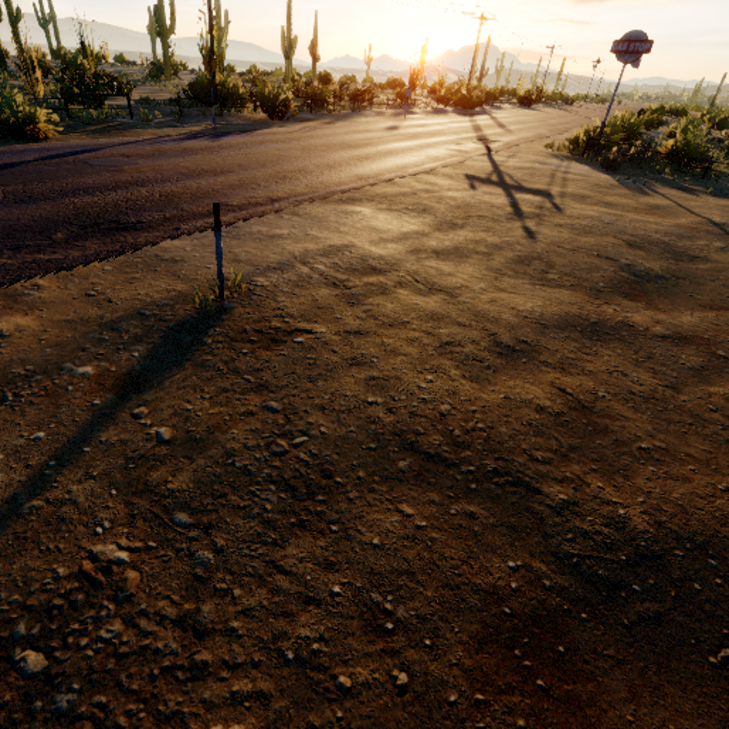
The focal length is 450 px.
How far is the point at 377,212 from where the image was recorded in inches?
397

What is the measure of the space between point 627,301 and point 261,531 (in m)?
7.04

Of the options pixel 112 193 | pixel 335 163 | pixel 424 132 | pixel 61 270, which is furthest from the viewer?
pixel 424 132

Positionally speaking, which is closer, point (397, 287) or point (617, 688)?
point (617, 688)

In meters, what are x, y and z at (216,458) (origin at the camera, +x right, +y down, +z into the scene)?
(-1.12, 0.72, 3.33)

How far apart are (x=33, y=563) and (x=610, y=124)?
31.6m

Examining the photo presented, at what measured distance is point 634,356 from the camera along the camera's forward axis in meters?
5.97

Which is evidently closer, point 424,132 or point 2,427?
point 2,427

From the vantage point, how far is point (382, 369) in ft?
15.4

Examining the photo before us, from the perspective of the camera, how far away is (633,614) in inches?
112

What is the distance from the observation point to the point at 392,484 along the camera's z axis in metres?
3.44

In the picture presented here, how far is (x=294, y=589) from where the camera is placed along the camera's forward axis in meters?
2.59

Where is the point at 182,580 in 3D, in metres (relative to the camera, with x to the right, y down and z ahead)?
(-1.06, 1.26, 2.51)

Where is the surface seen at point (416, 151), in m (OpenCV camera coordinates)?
(1.92, -8.09, 18.03)

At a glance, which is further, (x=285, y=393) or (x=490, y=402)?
(x=490, y=402)

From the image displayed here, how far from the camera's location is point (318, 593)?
2594 millimetres

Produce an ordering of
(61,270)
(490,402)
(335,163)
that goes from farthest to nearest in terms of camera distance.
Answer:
1. (335,163)
2. (61,270)
3. (490,402)

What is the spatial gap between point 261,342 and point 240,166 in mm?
9214

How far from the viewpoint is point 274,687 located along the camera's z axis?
215 centimetres

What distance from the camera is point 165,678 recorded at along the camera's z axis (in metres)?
2.08

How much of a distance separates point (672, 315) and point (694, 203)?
10.3 meters

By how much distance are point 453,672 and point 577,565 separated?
123 cm

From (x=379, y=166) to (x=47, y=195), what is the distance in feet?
30.0
